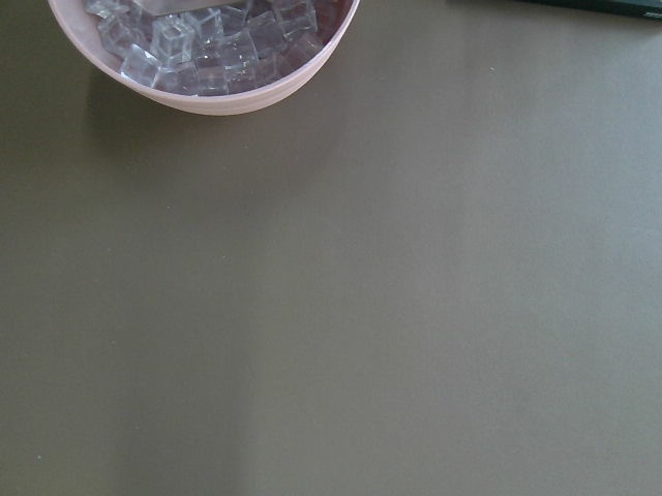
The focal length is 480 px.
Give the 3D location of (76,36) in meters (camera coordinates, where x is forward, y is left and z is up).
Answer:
(0.297, 0.160, 0.131)

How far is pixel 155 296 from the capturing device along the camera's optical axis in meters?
0.362

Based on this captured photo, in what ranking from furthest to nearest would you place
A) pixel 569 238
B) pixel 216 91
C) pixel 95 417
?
pixel 569 238 → pixel 95 417 → pixel 216 91

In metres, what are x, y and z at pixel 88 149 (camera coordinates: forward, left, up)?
(0.371, 0.190, 0.076)

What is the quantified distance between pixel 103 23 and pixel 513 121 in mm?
314

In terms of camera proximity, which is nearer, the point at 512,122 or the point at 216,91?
the point at 216,91

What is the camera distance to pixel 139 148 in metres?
0.374

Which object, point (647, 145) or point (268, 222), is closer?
point (268, 222)

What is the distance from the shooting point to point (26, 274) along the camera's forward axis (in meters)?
0.358

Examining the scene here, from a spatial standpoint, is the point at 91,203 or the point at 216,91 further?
the point at 91,203

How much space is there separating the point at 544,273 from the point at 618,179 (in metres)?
0.102

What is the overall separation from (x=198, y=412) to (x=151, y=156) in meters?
0.199

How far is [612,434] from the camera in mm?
369

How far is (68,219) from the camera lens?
364mm

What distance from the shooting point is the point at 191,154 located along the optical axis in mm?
376

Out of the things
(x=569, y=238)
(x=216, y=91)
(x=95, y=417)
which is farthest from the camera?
(x=569, y=238)

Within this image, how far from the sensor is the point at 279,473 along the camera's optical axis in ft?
1.155

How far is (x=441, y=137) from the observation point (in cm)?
38.9

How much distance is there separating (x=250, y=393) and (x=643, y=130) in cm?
38.6

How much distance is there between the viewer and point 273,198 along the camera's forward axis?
1.232ft

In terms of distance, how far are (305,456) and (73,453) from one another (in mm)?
168

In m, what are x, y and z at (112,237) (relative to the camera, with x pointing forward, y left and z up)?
(0.365, 0.168, 0.007)
